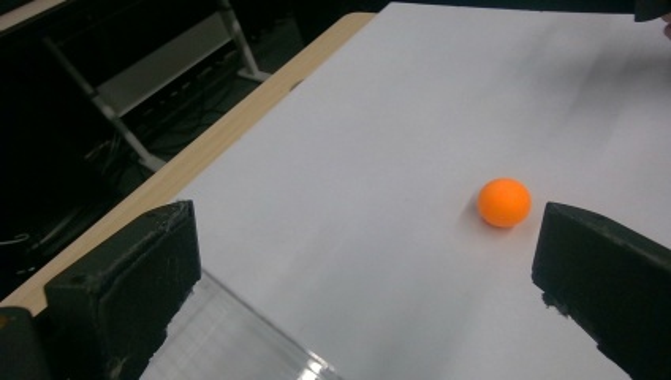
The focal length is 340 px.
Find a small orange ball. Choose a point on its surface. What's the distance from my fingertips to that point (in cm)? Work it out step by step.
Where the fingertips would meet: pixel (364, 212), depth: about 11.4 cm
Small orange ball: pixel (504, 198), depth: about 26.8 cm
Ahead = object depth - fingertip depth = 26.8 - 11.4 = 15.4 cm
Right of the fingertips: about 12.2 cm
Down from the fingertips: about -0.1 cm
Total distance = sqrt(ahead^2 + right^2 + down^2) = sqrt(15.4^2 + 12.2^2 + (-0.1)^2) = 19.6 cm
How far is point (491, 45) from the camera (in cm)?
47.2
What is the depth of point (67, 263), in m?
0.403
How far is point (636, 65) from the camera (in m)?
0.383
